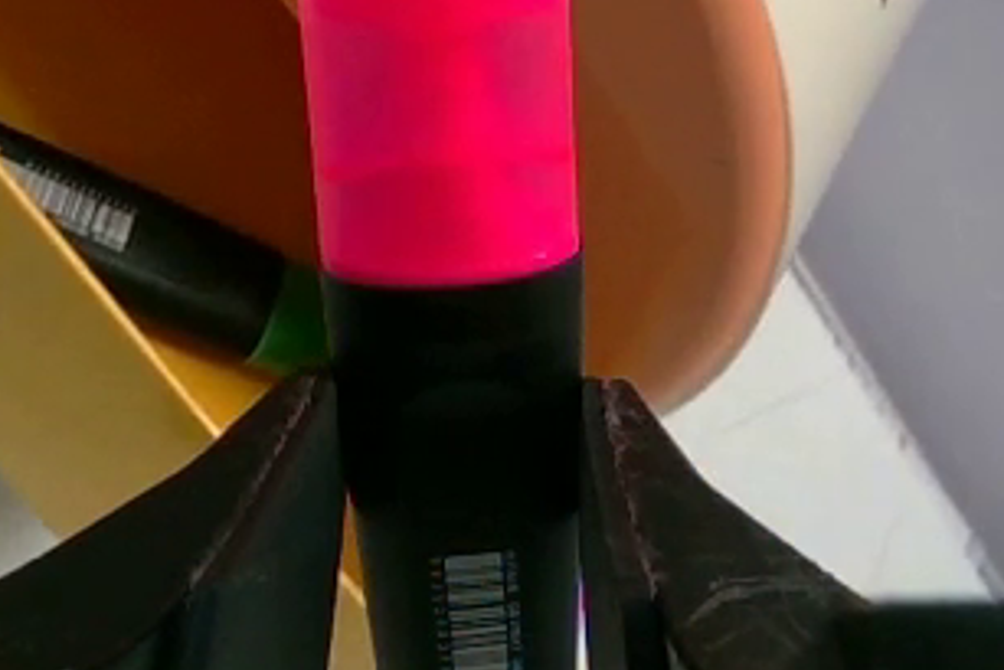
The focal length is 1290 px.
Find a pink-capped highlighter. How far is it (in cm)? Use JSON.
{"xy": [436, 34], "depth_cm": 12.0}
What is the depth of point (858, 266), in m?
0.629
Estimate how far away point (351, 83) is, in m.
0.123
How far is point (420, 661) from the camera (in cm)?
14.9
